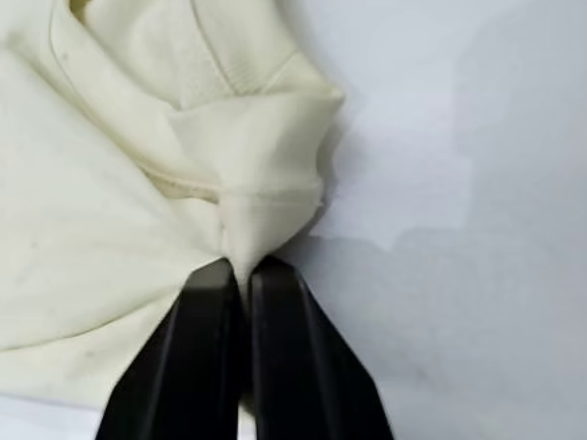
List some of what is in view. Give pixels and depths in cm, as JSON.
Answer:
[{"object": "shoulder", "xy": [256, 197], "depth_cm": 8.2}]

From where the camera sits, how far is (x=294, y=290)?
7.1 cm

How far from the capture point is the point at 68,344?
117 mm

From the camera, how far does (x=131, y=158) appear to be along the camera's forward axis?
0.112 metres

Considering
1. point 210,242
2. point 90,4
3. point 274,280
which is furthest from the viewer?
point 90,4

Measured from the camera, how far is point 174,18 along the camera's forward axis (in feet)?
0.340

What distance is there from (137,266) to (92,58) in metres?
0.063

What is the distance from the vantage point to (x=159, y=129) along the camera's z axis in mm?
107

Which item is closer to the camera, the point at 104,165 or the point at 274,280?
the point at 274,280

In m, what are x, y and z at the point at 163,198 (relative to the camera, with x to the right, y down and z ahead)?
(-0.034, -0.006, 0.105)

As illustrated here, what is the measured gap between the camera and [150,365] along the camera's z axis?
61mm

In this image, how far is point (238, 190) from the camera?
3.25 inches

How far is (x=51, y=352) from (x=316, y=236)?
9.1 cm

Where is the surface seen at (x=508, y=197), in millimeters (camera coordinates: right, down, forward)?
(44, -4, 87)

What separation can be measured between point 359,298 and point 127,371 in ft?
0.174

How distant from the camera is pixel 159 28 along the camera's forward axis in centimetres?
11.5

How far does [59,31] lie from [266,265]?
0.108 metres

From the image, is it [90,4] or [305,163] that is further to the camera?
[90,4]
